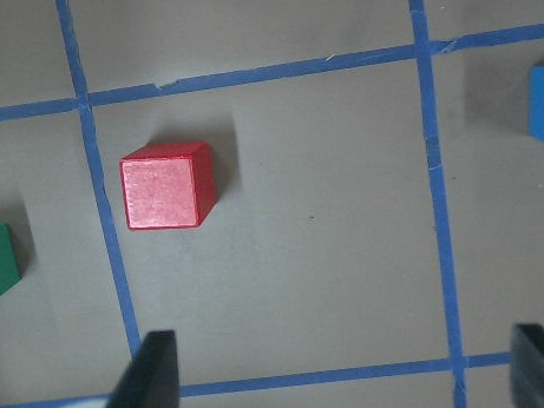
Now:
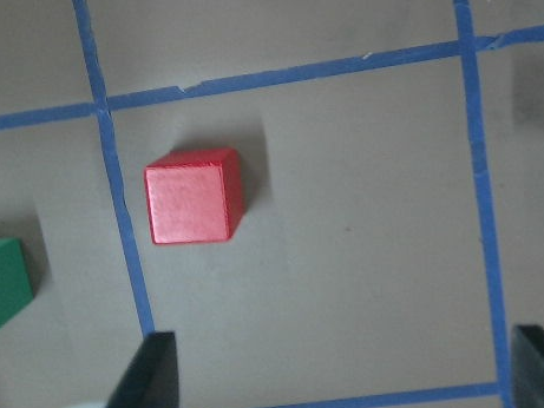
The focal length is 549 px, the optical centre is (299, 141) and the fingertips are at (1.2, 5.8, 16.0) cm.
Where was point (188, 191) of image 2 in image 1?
[161, 181]
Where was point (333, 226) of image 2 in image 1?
[298, 215]
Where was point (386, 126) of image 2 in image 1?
[348, 123]
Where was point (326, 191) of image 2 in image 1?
[292, 182]
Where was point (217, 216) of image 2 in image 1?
[187, 204]
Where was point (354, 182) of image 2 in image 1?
[318, 174]
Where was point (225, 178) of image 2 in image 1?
[195, 170]
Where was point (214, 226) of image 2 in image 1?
[184, 214]
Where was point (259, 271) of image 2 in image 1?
[229, 255]
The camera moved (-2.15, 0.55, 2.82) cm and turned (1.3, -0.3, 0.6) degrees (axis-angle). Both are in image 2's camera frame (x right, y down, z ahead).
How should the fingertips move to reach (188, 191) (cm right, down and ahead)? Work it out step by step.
Match in image 1: (161, 181)
Lens distortion: small
With the camera's turn undone = (161, 181) rotated by (-1.3, 0.3, -0.6) degrees = (164, 195)
Disparity in x = 164 - 188 = -24 px
Pixels from centre = 164 - 299 = -135 px
Depth = (focal length × move right - pixels from centre × move ahead) / disparity = (549 × (-2.15) - (-135) × 2.82) / (-24) = (-1180.35 - (-380.7)) / (-24) = -799.65 / (-24) = 33.3 cm
Right of the camera = (x - centre x) × depth / focal length = (188 - 299) × 33.3 / 549 = -6.7 cm
Down from the camera = (y - centre y) × depth / focal length = (191 - 141) × 33.3 / 549 = 3.0 cm
Offset = (right, down, depth) - fingertips = (-6.7, 3.0, 33.3) - (1.2, 5.8, 16.0) = (-7.9, -2.8, 17.3) cm
Would closing now pinch that exact spot? no
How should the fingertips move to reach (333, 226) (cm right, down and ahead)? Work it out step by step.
Match in image 1: (298, 215)
Lens distortion: small
With the camera's turn undone = (298, 215) rotated by (-1.3, 0.3, -0.6) degrees = (302, 228)
Disparity in x = 302 - 333 = -31 px
Pixels from centre = 302 - 299 = 3 px
Depth = (focal length × move right - pixels from centre × move ahead) / disparity = (549 × (-2.15) - 3 × 2.82) / (-31) = (-1180.35 - 8.46) / (-31) = -1188.81 / (-31) = 38.3 cm
Right of the camera = (x - centre x) × depth / focal length = (333 - 299) × 38.3 / 549 = 2.4 cm
Down from the camera = (y - centre y) × depth / focal length = (226 - 141) × 38.3 / 549 = 5.9 cm
Offset = (right, down, depth) - fingertips = (2.4, 5.9, 38.3) - (1.2, 5.8, 16.0) = (1.2, 0.1, 22.3) cm
Would closing now pinch that exact spot? no
